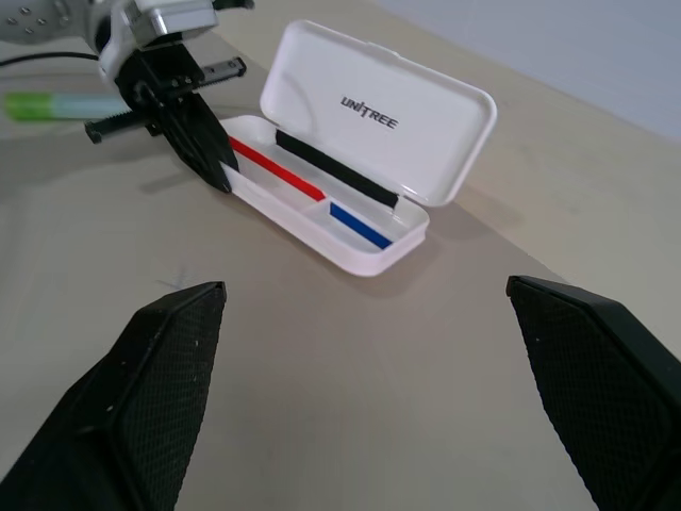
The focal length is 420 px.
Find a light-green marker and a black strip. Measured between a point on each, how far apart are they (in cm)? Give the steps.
Light-green marker: at (48, 105), depth ≈ 35.8 cm
Black strip: at (335, 169), depth ≈ 36.6 cm
Difference in the image plane ≈ 25.4 cm
Depth difference = 36.6 − 35.8 = 0.8 cm
Distance = √(difference in the image plane² + depth difference²) = √(25.4² + 0.8²) = 25.4 cm
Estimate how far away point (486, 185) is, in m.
0.42
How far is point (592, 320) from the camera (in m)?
0.07
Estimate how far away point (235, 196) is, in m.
0.33
